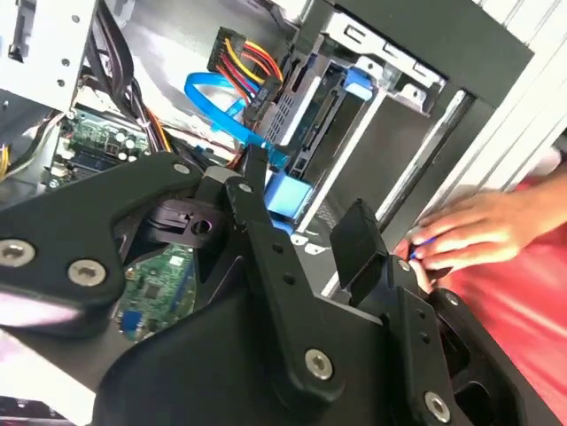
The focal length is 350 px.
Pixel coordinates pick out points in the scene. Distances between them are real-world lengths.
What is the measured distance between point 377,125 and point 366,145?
0.020 meters

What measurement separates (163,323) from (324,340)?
433mm

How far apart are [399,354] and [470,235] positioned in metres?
0.407

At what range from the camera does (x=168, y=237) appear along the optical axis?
101 millimetres

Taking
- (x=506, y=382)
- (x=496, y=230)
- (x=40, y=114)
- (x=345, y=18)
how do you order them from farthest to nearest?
(x=496, y=230) > (x=40, y=114) > (x=345, y=18) > (x=506, y=382)

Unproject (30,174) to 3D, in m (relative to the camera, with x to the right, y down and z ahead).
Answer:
(-0.242, -0.036, 0.335)

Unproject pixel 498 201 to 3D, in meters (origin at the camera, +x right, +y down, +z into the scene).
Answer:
(0.282, -0.014, 0.453)

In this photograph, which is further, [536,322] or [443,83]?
[536,322]

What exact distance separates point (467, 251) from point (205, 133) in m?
0.341

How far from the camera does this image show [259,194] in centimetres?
11.3

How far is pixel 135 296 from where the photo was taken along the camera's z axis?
42.4 centimetres

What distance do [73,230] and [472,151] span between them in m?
0.478

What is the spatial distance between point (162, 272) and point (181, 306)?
49mm

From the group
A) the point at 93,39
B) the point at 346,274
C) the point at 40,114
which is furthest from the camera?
the point at 40,114

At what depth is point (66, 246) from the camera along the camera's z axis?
0.208ft

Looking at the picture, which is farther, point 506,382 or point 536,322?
point 536,322

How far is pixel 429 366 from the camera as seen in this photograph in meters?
0.075

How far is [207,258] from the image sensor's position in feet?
0.355

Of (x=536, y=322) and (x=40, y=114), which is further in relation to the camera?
(x=536, y=322)

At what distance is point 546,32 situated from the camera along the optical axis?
382 mm

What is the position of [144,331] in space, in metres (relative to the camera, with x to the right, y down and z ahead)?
(-0.169, 0.148, 0.432)

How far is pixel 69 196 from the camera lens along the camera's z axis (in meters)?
0.074

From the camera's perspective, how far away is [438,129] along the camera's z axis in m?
0.219
